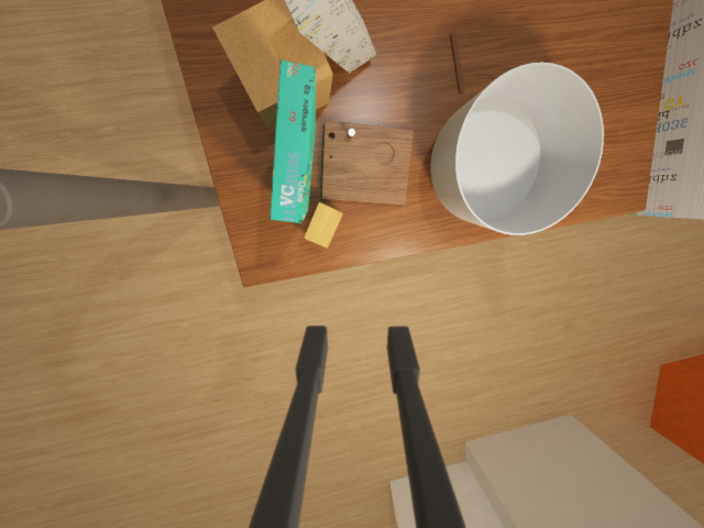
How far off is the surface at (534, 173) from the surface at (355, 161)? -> 332 mm
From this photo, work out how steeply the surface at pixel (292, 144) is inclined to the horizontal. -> 0°
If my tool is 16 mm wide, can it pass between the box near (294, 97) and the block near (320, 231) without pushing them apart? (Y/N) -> N
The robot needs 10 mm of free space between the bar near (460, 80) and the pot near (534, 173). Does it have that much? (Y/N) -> Y
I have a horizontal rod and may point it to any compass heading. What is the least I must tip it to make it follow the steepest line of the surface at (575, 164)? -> 85°
